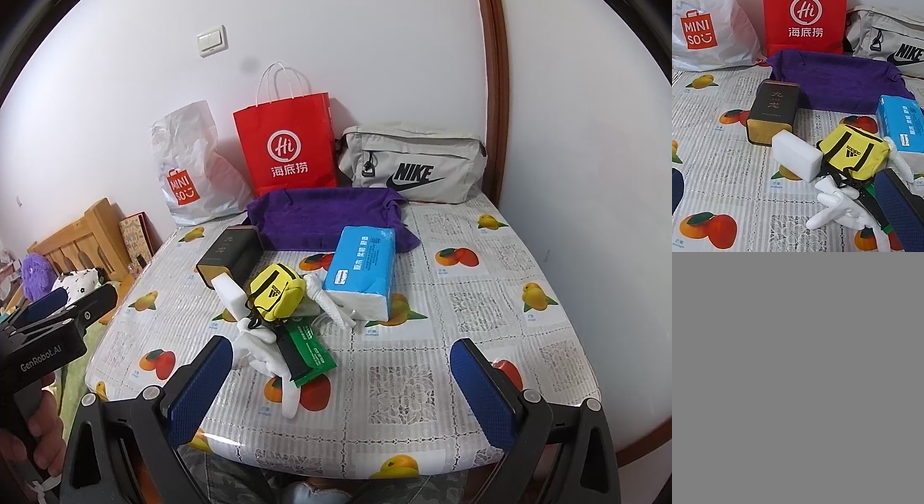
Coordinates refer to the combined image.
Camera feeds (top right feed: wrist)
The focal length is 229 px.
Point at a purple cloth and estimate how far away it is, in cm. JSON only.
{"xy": [838, 79], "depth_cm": 58.2}
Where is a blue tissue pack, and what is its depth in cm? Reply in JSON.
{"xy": [905, 130], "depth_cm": 35.4}
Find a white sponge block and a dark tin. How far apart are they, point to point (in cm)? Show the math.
White sponge block: at (798, 154), depth ~ 33.5 cm
Dark tin: at (772, 112), depth ~ 38.7 cm
Offset across the image ~ 7.3 cm
Depth offset = 38.7 - 33.5 = 5.2 cm
Distance = sqrt(offset across the image**2 + depth offset**2) = sqrt(7.3**2 + 5.2**2) = 9.0 cm
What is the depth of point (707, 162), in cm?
37.7
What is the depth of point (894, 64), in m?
0.602
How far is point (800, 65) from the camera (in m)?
0.632
